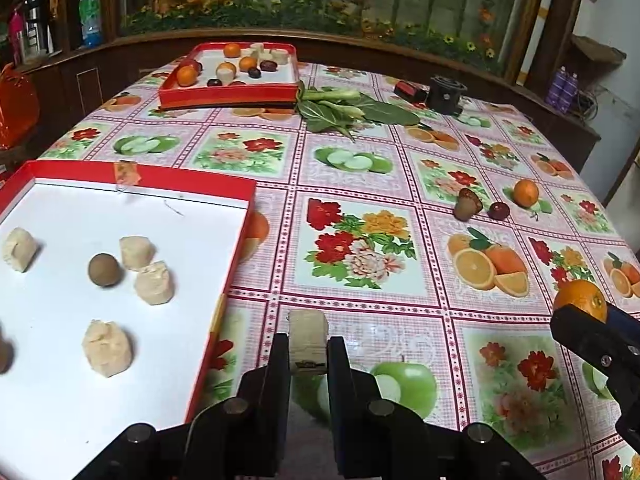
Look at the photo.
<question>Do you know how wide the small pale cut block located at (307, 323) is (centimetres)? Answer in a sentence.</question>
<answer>The small pale cut block located at (307, 323) has a width of 1.3 centimetres.</answer>
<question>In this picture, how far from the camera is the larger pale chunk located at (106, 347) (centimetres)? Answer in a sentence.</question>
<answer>In this image, the depth of the larger pale chunk located at (106, 347) is roughly 14.7 centimetres.</answer>
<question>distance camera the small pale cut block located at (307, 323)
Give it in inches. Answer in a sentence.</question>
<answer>The small pale cut block located at (307, 323) has a depth from the camera of 4.6 inches.</answer>
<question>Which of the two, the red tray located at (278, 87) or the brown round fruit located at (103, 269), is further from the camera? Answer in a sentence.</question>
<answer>In this photo, of the red tray located at (278, 87) and the brown round fruit located at (103, 269), the more distant one is the red tray.</answer>
